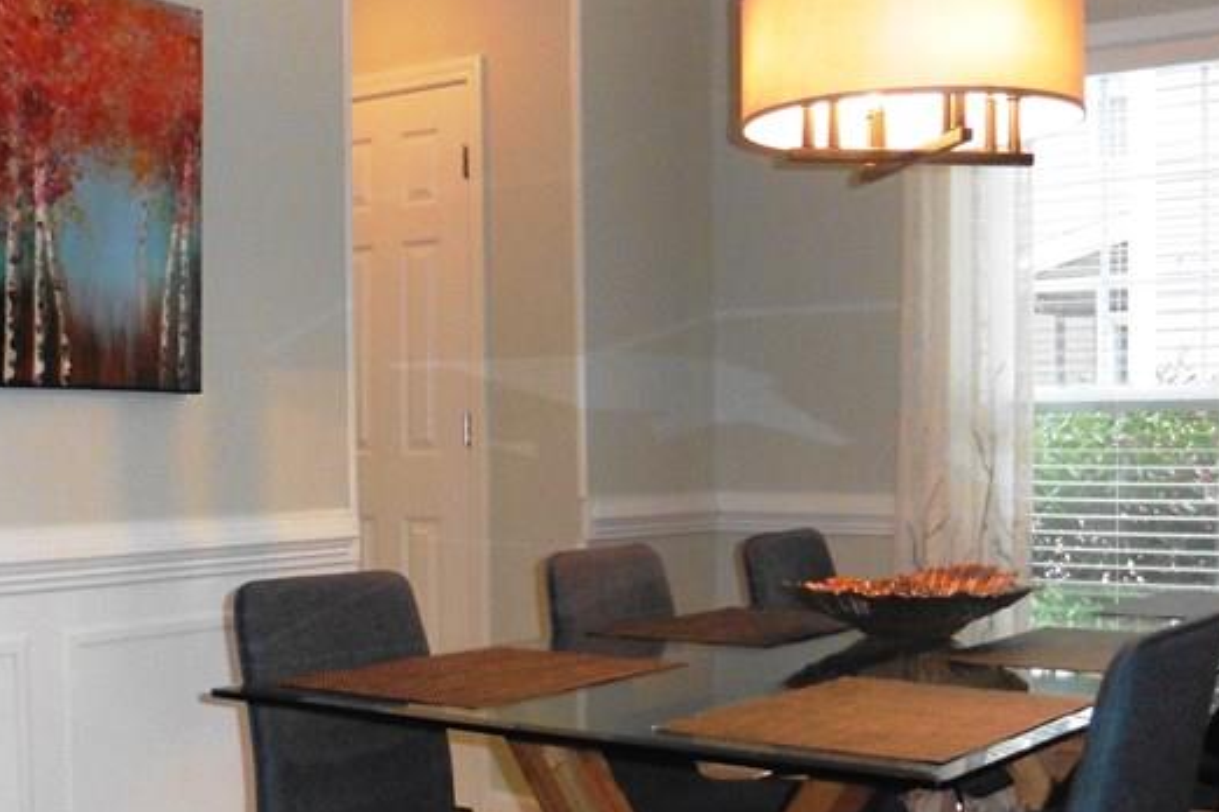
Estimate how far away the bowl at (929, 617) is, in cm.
258.1
